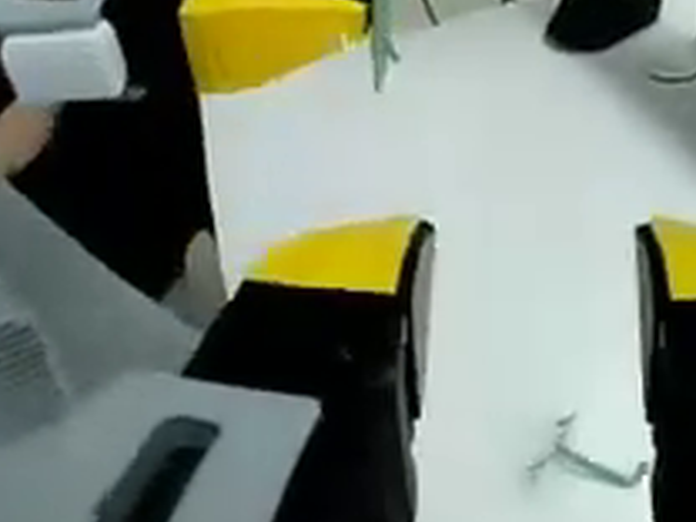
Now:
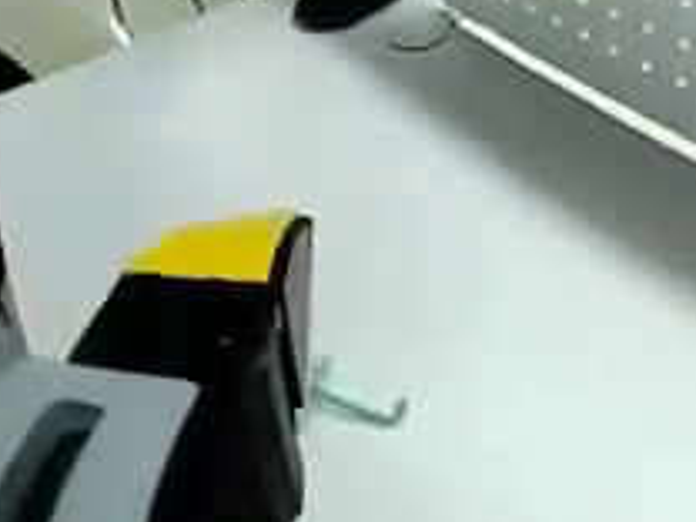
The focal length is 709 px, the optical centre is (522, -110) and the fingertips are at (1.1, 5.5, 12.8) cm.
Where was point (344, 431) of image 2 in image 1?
[581, 490]
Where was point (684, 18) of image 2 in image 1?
out of view
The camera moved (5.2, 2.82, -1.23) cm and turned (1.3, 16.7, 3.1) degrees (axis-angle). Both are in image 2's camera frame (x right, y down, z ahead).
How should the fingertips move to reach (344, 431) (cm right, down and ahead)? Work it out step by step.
In image 1: (581, 490)
Lens distortion: too large to triangulate
Depth: about 22.7 cm
Right of the camera: about -7.5 cm
Down from the camera: about 22.8 cm
Offset = (right, down, depth) - fingertips = (-7.5, 22.8, 22.7) - (1.1, 5.5, 12.8) = (-8.6, 17.3, 9.9) cm
Would closing now pinch that exact spot? no
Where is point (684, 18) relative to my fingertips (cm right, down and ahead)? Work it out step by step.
In image 1: out of view, so can't triangulate
Depth: about 36.5 cm
Right of the camera: about 8.6 cm
Down from the camera: about 6.8 cm
Offset = (right, down, depth) - fingertips = (8.6, 6.8, 36.5) - (1.1, 5.5, 12.8) = (7.5, 1.3, 23.7) cm
Would closing now pinch that exact spot? no
